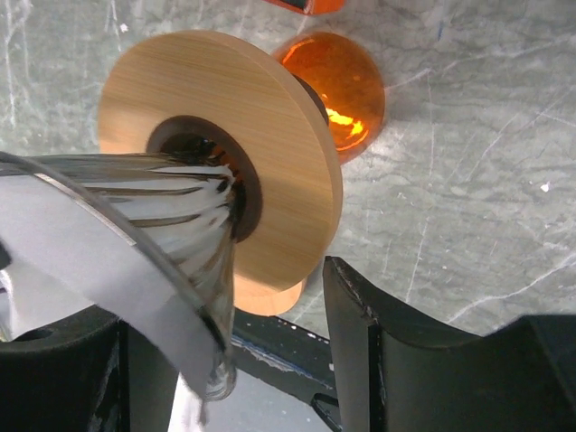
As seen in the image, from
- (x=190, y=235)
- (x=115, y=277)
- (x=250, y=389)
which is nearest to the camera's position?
(x=115, y=277)

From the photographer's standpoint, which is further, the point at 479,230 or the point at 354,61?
the point at 479,230

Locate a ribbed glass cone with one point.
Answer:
(165, 207)

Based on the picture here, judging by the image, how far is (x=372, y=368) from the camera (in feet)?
0.253

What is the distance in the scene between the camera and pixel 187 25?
0.294 m

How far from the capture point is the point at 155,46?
0.146m

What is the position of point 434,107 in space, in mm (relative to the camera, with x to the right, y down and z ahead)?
(91, -68, 247)

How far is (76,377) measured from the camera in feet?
0.196

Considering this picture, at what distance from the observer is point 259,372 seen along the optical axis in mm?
469

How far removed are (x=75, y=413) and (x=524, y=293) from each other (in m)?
0.298

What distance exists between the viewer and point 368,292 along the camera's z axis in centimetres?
10.3

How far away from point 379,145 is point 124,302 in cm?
22.1

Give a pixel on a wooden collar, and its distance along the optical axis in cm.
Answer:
(273, 117), 13.7 cm

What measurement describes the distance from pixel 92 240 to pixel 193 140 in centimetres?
7.9

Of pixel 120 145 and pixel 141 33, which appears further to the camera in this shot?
pixel 141 33

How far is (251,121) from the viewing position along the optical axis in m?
0.142

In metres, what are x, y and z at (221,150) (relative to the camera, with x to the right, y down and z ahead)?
(-0.027, -0.026, 0.157)

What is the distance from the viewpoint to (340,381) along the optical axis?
114 millimetres

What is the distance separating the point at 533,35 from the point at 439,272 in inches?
6.58
